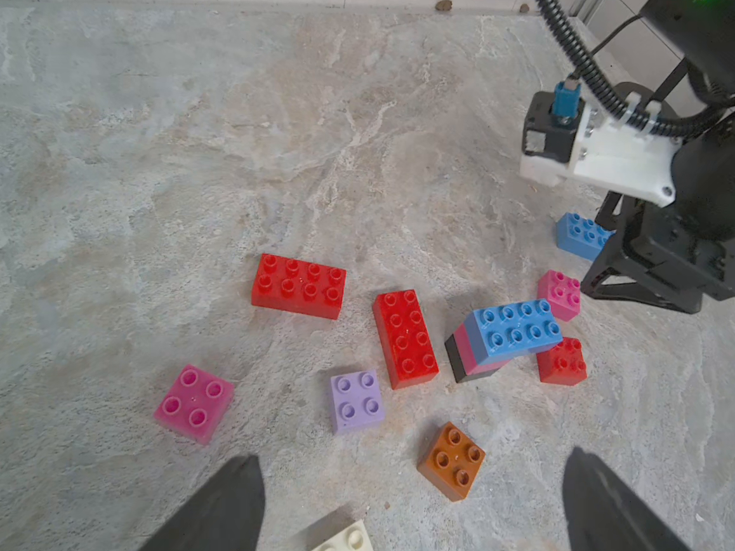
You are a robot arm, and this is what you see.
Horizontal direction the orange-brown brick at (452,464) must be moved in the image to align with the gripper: left.
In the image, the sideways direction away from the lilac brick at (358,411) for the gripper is right.
